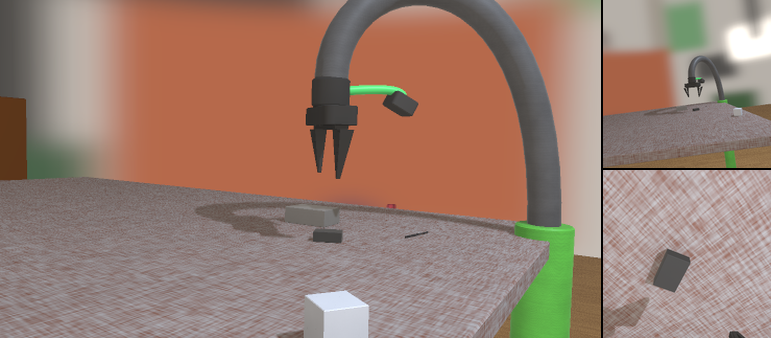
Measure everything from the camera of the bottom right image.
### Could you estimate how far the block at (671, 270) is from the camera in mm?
approx. 210 mm

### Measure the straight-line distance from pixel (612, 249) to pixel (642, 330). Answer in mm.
approx. 130 mm

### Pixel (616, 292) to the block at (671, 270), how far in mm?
approx. 84 mm

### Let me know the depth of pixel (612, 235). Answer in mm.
approx. 203 mm

